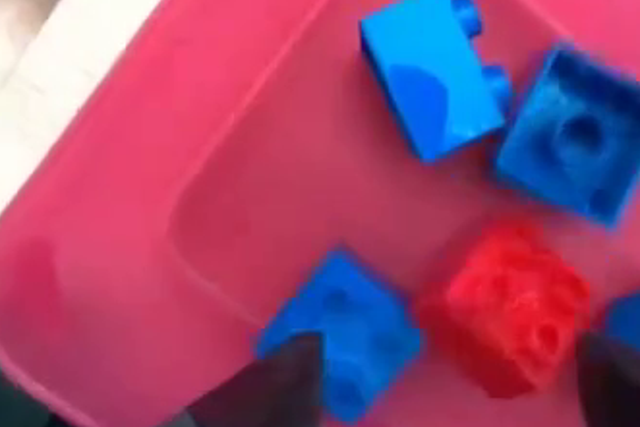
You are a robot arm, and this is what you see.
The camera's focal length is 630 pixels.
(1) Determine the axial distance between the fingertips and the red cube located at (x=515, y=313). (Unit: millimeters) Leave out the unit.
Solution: 35
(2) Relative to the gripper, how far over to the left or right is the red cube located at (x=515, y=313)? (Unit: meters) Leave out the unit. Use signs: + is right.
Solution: 0.018
